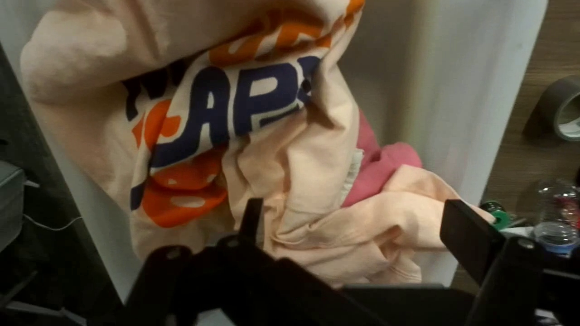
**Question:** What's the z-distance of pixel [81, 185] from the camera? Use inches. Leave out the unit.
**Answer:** 9.1

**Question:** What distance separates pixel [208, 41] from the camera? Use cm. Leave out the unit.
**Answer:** 15.5

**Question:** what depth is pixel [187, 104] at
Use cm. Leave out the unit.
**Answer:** 16.6

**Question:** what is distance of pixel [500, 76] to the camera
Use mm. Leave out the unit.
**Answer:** 162

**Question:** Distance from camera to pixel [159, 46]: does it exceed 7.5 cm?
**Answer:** Yep

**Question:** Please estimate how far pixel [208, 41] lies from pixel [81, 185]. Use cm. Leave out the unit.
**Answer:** 15.0

